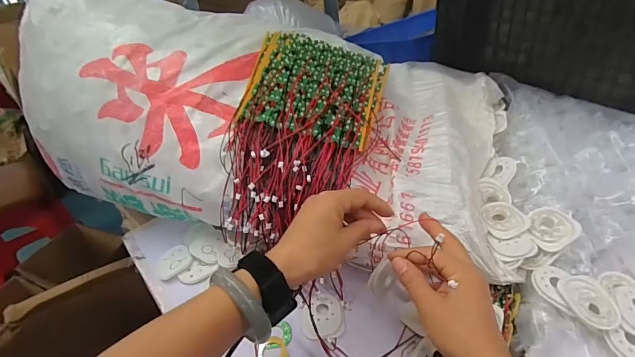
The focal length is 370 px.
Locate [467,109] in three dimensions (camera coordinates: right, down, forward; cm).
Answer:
(23.5, -10.8, 58.7)

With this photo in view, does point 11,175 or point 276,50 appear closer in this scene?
point 276,50

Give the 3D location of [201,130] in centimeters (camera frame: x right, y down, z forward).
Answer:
(-15.6, -6.5, 50.3)

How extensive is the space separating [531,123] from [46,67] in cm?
70.0

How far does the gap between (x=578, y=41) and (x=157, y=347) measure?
65.8 cm

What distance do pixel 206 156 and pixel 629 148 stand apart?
1.696 feet

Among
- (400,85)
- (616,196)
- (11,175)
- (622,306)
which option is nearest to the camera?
(622,306)

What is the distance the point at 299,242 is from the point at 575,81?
0.52 metres

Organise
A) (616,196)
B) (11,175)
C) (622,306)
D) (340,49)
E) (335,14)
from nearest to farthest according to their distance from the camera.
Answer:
1. (622,306)
2. (616,196)
3. (340,49)
4. (335,14)
5. (11,175)

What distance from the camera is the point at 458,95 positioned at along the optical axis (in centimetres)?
60.4

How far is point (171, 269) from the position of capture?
52.6 centimetres

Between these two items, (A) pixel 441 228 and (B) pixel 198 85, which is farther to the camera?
(B) pixel 198 85

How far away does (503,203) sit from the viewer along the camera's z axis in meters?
0.49

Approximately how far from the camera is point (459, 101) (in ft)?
1.95

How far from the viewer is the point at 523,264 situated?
44.4 cm

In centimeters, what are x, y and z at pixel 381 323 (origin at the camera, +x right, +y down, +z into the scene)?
(7.6, 17.1, 44.2)

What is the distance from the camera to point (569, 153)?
0.46m

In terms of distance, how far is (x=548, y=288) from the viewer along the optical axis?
401mm

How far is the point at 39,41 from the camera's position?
1.817ft

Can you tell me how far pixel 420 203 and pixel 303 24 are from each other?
1.722 feet

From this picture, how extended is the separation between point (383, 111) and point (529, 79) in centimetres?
27.2

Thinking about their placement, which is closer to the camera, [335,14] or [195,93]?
[195,93]

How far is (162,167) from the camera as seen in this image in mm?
503
